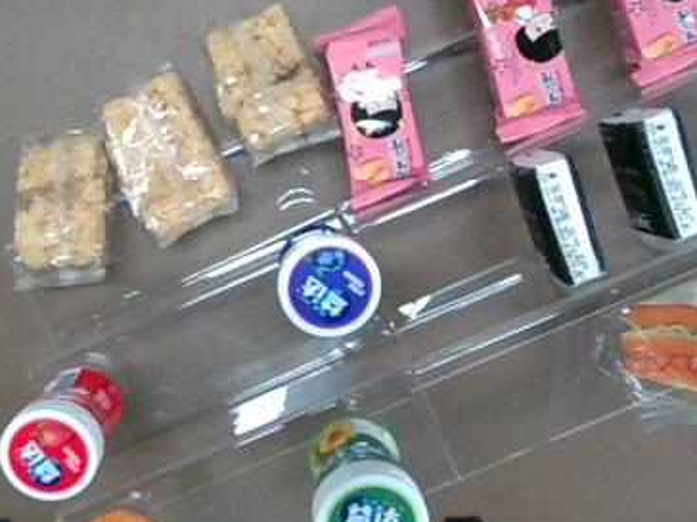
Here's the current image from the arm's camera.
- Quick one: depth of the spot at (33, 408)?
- 394 millimeters
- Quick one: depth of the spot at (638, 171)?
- 444 millimeters
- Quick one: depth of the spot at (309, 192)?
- 552 millimeters
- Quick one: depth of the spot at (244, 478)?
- 582 millimeters
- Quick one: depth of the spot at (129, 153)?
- 511 millimeters
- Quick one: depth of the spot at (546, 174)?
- 424 millimeters
